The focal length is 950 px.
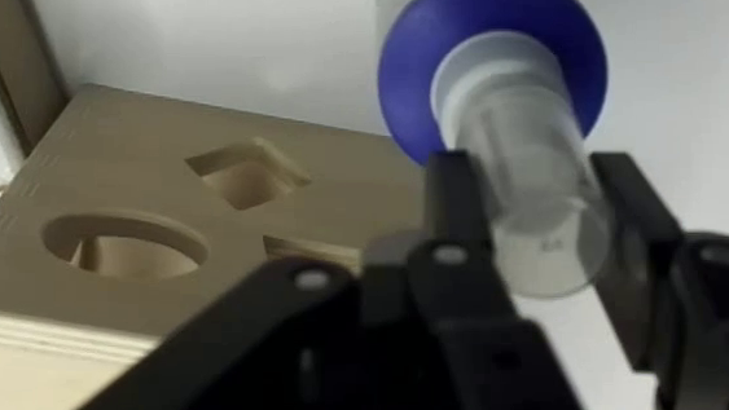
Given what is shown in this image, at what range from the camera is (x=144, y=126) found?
33.5 centimetres

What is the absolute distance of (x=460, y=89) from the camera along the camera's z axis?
0.190m

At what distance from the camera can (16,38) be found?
327mm

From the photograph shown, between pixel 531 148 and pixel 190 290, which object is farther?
pixel 190 290

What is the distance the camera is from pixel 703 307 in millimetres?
117

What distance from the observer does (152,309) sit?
0.246 meters

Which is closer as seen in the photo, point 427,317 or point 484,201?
point 427,317

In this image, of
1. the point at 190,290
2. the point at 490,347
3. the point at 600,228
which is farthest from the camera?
the point at 190,290

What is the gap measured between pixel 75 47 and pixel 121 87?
0.073 ft

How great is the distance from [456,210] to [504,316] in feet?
0.110

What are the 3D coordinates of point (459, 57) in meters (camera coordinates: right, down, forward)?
(0.020, -0.031, 0.198)

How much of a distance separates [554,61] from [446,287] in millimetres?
94

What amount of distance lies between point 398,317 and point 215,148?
21.6cm

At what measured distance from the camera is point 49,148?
30.8cm

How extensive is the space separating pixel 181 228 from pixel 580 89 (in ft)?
0.423

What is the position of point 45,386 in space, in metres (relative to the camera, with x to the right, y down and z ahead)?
(-0.081, 0.045, 0.245)

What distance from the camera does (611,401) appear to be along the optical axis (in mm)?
435

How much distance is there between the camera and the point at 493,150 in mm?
167

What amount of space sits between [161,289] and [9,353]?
4.0 centimetres

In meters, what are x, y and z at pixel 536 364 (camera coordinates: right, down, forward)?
(0.018, 0.016, 0.099)

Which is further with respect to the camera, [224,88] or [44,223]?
[224,88]

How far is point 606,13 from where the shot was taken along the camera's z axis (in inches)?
13.45

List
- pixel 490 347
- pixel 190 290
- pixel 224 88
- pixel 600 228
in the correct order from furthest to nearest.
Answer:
pixel 224 88 > pixel 190 290 > pixel 600 228 > pixel 490 347
